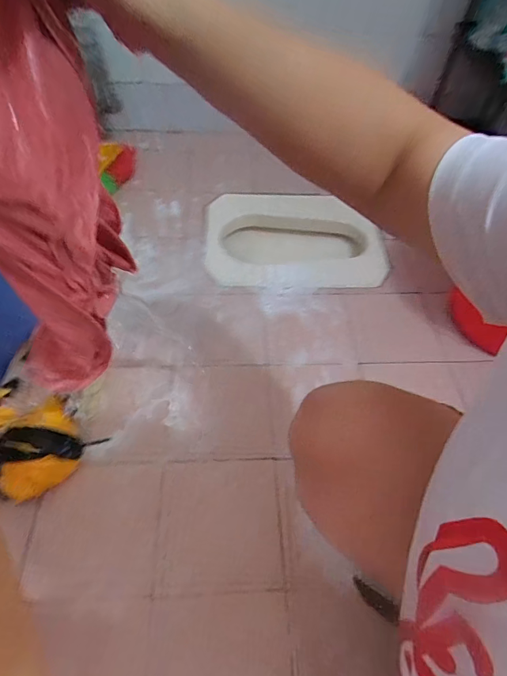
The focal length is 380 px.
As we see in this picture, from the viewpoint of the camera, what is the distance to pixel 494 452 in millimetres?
216

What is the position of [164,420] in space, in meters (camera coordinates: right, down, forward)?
(-0.169, 0.155, 0.718)

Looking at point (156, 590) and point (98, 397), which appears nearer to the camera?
point (156, 590)

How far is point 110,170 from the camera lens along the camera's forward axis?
1044 mm

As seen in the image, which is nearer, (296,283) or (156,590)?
(156,590)

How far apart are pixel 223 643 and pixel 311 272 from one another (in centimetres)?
73.9

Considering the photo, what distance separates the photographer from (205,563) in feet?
1.954

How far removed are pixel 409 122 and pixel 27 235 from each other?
0.298 metres

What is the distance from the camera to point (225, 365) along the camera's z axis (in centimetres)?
79.4

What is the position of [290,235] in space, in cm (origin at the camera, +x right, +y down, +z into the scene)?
(11.1, -31.2, 113.9)

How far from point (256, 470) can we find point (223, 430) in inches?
3.70

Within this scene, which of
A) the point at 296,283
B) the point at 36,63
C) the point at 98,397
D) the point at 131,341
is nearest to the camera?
the point at 36,63

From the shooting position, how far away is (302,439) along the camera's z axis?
14.80 inches

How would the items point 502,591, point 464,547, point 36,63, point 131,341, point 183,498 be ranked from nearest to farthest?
point 502,591, point 464,547, point 36,63, point 183,498, point 131,341

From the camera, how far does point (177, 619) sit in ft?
1.828

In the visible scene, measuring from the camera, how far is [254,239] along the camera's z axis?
115.8 centimetres

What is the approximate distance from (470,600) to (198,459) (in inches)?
20.71

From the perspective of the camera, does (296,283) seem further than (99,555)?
Yes

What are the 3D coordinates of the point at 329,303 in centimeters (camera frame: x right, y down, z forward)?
(18.2, -8.4, 90.4)

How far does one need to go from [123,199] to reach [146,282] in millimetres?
352

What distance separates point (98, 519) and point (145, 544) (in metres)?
0.086

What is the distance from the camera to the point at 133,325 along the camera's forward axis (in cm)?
81.1

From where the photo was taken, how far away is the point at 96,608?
54.7cm
